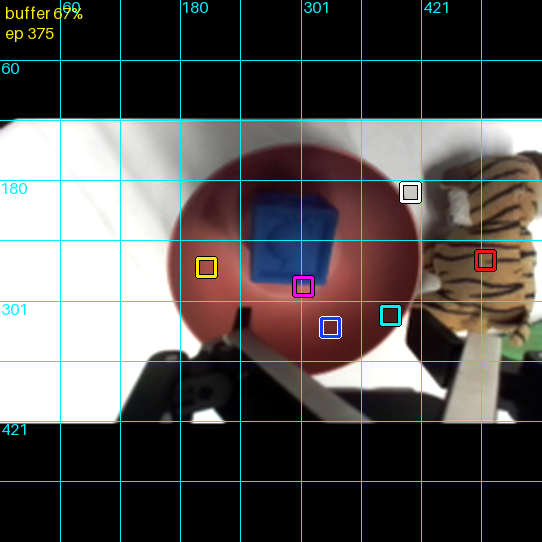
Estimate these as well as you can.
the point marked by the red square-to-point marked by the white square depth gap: 4.3 cm.
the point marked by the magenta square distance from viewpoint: 26.9 cm.
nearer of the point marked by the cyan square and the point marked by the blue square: The point marked by the cyan square.
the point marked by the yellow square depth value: 23.6 cm.
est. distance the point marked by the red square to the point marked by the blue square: 12.4 cm.
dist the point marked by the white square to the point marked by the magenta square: 11.8 cm.
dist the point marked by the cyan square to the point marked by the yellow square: 14.7 cm.
